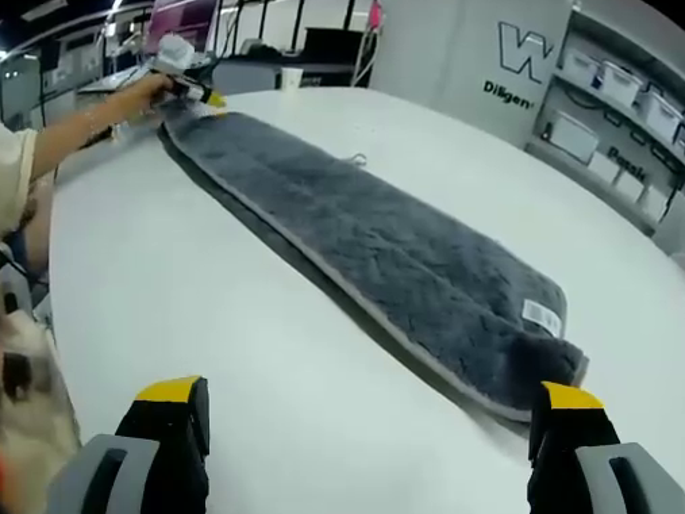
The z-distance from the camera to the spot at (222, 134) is 0.445 m.
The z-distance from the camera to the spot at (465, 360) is 0.176 m.
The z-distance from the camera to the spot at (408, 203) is 0.343 m.
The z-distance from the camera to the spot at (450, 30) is 1.874 m.
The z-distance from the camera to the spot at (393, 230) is 0.294 m.
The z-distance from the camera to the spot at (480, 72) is 1.979 m.
